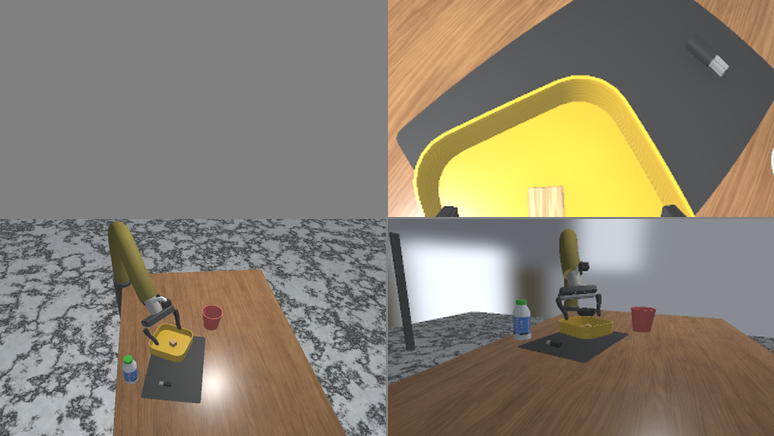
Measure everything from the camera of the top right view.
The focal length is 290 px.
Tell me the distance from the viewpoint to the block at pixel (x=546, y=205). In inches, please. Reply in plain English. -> Its depth is about 6.5 in.
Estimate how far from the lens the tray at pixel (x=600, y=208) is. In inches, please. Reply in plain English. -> I'd estimate 7.4 in.
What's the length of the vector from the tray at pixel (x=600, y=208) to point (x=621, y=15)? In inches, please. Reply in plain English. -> Somewhere around 6.9 in.
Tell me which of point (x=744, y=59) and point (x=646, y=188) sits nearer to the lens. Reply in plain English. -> Point (x=646, y=188) is nearer.
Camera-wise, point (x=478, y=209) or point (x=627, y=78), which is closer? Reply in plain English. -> Point (x=478, y=209), it seems.
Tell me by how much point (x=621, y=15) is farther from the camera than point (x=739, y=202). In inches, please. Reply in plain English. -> It's 2.7 in deeper.
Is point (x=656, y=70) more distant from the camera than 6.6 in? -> Yes
